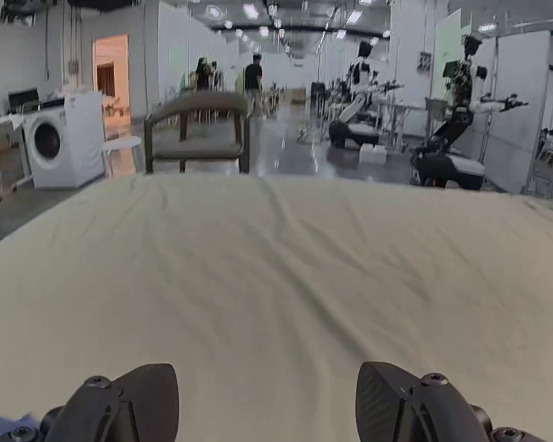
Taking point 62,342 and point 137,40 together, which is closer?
point 62,342

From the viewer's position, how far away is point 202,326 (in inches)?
15.36

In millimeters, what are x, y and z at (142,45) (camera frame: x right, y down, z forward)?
(-3116, -4169, 5882)

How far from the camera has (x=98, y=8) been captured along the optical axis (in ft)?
16.759

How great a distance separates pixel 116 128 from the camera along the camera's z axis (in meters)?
5.974

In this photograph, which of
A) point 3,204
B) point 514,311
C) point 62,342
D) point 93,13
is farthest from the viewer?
point 93,13

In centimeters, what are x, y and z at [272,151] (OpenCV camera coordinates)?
(-4.7, -93.3, 396.7)

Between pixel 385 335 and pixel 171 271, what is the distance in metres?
0.366

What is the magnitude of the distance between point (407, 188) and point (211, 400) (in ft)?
3.167

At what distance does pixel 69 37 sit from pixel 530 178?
9.038m

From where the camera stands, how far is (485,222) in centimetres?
76.5

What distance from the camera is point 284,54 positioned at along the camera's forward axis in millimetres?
6924

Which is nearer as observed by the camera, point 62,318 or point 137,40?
point 62,318

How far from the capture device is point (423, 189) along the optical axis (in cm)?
102.7

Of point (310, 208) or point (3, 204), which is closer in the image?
point (310, 208)

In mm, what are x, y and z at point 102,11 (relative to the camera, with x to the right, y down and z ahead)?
(-4212, -5222, 5430)

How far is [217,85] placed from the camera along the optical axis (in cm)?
689.1

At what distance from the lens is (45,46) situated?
510.4 centimetres

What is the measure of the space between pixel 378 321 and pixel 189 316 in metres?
0.274

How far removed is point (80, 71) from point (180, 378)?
850.8cm

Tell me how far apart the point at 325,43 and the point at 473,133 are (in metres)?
4.929

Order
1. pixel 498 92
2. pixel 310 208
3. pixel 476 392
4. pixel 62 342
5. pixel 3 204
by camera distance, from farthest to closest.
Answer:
pixel 498 92, pixel 3 204, pixel 310 208, pixel 62 342, pixel 476 392

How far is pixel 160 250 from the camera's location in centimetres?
56.9
